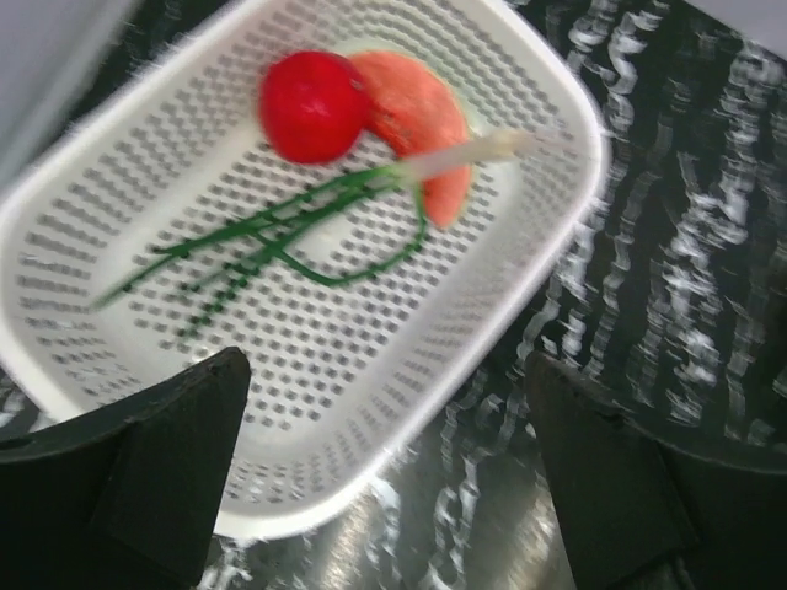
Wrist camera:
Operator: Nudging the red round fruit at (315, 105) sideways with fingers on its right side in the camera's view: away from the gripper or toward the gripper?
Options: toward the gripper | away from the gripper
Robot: away from the gripper
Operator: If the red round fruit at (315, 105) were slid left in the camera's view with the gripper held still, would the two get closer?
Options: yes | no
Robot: no
